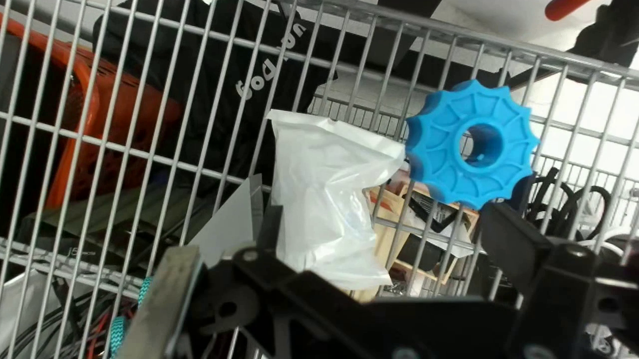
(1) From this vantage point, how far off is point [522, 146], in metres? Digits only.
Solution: 0.235
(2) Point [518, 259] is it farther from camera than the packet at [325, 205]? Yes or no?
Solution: no
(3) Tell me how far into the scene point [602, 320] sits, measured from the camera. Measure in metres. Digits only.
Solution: 0.114
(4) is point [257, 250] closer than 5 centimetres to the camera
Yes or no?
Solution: no
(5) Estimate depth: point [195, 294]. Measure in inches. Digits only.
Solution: 4.0
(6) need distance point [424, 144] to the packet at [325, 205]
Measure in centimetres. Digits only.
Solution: 8.0
